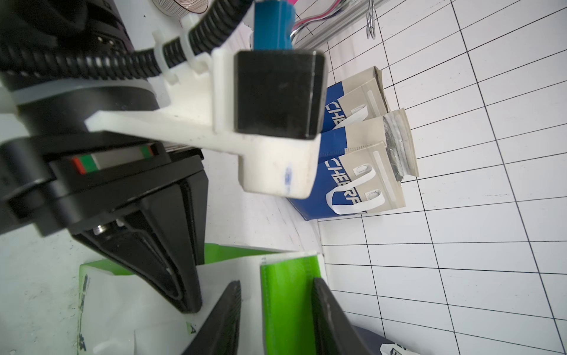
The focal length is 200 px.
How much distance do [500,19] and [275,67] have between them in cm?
73.2

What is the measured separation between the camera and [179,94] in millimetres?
86

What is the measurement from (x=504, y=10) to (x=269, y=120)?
0.75 m

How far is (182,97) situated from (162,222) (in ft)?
0.20

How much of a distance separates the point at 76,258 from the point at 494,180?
2.514ft

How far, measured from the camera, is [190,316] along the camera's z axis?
0.422 ft

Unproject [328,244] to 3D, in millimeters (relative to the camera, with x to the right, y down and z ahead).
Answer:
(182, 216, 682)

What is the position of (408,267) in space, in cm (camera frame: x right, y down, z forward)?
(36.5, 22.9, 54.1)

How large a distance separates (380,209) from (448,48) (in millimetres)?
443

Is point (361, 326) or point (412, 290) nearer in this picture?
point (412, 290)

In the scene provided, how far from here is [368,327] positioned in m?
0.59

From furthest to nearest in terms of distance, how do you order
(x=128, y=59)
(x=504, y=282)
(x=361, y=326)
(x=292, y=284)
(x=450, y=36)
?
(x=361, y=326) → (x=450, y=36) → (x=504, y=282) → (x=292, y=284) → (x=128, y=59)

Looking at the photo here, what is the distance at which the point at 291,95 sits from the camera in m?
0.07

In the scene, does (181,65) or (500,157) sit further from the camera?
(500,157)

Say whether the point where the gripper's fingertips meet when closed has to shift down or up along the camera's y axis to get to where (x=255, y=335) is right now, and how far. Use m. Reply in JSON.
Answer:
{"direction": "down", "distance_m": 0.022}

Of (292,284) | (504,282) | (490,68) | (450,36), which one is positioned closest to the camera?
(292,284)

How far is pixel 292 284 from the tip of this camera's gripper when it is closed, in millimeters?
12

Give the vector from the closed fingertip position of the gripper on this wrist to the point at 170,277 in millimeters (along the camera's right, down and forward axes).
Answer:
(-68, 9, 31)

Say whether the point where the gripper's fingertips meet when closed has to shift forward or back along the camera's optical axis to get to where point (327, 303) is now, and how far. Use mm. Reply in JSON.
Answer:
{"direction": "back", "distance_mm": 20}

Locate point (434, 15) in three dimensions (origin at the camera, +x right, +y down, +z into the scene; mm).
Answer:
(439, -414, 544)

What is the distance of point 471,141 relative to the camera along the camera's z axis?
48.2 centimetres

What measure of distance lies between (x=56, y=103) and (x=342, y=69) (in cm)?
76.2

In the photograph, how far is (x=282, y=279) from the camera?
10.1 centimetres

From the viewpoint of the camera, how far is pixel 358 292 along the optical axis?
0.61 metres

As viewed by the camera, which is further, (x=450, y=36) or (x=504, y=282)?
(x=450, y=36)

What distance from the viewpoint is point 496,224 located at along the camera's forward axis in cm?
44.8

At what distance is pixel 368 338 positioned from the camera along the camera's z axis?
1.743 feet
